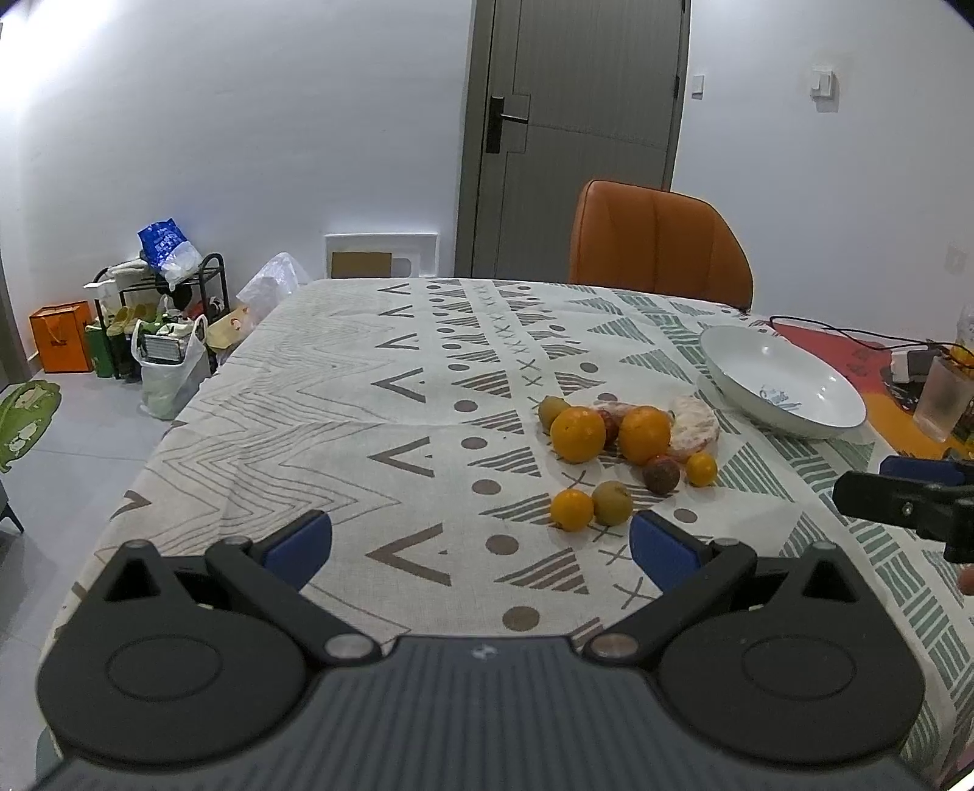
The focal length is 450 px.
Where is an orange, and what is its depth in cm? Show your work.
Location: (579, 426)
Endpoints: (577, 406), (577, 463)
Apparent size = 463 - 406 = 57 px
Physical size ~ 3.9 cm
Distance from the camera = focal length * physical size / apparent size = 450 * 3.9 / 57 = 30.8 cm
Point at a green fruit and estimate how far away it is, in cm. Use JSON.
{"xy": [613, 501], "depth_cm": 25.9}
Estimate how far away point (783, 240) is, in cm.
108.2
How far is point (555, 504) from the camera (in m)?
0.260
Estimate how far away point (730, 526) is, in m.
0.267
